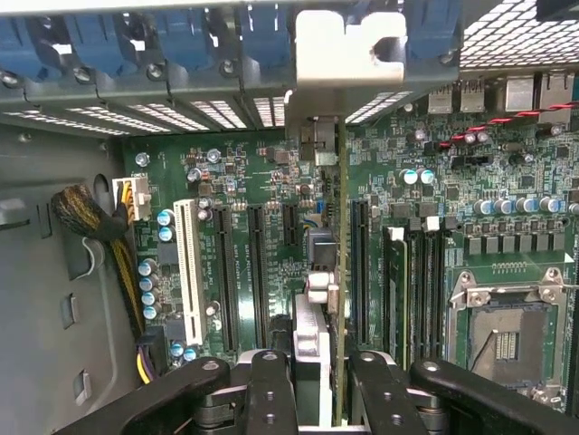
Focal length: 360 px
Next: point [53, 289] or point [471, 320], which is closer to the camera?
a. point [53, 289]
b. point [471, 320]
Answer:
a
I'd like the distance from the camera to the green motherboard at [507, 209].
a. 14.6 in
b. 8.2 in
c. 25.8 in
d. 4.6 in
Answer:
b
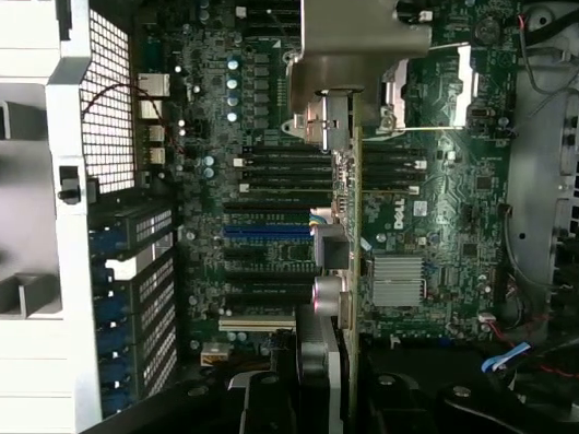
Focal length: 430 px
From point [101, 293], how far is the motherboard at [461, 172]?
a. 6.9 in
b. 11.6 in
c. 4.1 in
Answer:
b
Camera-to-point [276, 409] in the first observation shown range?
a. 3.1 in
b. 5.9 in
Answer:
a
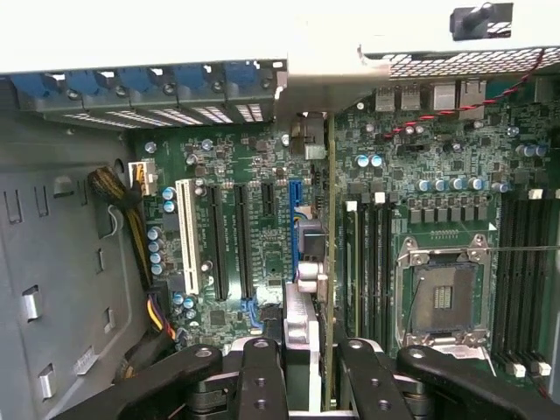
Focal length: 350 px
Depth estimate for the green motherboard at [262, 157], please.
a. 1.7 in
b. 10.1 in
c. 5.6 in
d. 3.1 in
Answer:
b
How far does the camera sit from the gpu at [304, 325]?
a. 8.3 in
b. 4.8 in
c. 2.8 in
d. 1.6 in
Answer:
b
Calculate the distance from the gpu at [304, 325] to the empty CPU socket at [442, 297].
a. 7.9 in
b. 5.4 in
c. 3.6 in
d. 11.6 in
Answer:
a
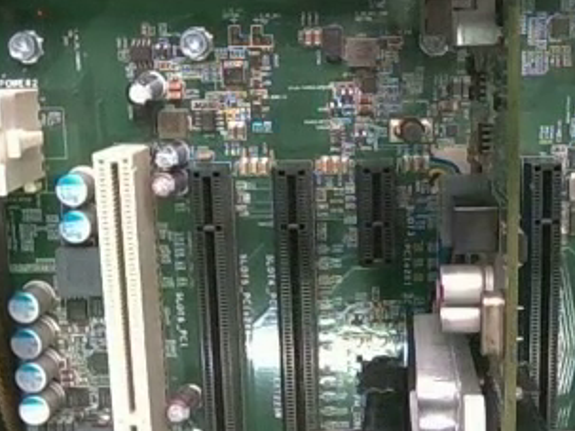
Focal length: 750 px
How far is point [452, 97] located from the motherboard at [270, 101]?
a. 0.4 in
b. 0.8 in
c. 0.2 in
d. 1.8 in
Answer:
d
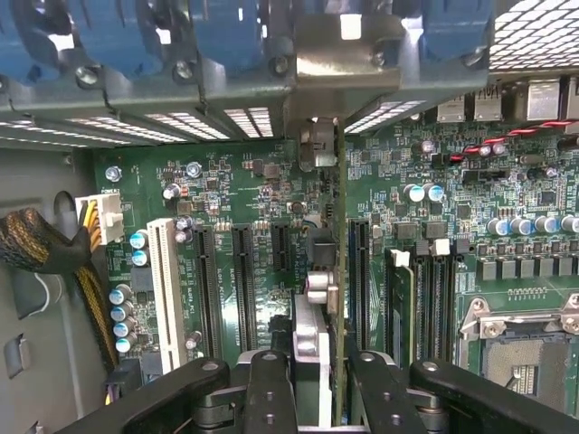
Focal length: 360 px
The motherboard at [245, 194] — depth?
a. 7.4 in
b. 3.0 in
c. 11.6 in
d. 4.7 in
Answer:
a
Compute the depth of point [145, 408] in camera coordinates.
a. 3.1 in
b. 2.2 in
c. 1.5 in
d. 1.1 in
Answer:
a
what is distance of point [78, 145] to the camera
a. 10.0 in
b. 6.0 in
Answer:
b
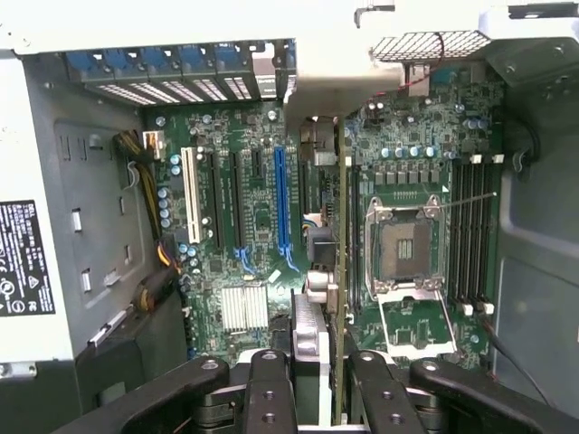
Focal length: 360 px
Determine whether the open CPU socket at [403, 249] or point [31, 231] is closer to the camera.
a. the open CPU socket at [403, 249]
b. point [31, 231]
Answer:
b
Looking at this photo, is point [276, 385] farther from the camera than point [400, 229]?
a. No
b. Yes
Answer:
a
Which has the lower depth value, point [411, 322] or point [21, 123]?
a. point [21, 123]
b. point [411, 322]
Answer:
a
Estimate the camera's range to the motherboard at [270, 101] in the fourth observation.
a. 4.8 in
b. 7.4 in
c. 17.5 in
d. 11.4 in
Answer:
b
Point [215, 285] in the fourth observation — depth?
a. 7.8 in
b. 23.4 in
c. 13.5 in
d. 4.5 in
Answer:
a
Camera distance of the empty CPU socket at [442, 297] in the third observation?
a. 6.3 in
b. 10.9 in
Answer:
b
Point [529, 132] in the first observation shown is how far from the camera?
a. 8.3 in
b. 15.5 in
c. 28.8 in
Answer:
a
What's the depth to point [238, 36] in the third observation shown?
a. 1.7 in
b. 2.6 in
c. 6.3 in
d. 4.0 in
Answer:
d
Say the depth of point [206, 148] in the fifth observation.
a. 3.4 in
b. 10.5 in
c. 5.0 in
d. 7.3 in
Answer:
d
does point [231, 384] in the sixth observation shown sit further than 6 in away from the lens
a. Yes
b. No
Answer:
b
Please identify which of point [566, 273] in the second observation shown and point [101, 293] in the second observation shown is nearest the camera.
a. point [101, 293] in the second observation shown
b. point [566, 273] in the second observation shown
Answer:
a
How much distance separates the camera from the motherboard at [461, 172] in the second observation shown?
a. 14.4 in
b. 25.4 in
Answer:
a
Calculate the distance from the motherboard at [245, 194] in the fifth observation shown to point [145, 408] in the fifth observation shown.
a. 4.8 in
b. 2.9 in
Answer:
a
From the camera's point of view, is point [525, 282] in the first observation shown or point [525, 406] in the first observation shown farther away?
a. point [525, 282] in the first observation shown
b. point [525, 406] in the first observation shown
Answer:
a
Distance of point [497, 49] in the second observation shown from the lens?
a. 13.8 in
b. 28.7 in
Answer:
a
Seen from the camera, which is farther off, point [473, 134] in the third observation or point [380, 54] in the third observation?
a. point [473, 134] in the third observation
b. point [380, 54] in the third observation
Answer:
a
